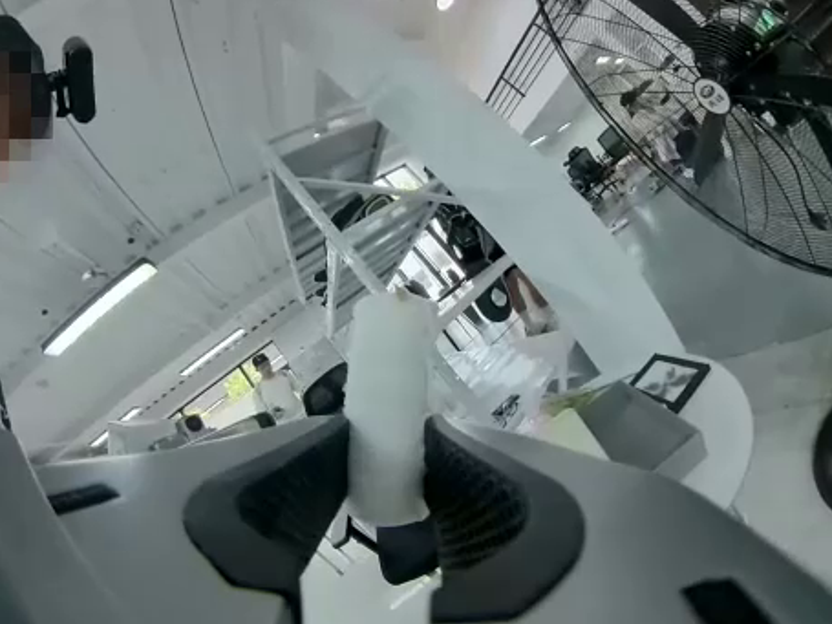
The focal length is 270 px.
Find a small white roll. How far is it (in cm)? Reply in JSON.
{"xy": [395, 328], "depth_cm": 11.0}
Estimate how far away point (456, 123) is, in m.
0.81
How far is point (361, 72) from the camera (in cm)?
93.1
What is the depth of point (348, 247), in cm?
83.6
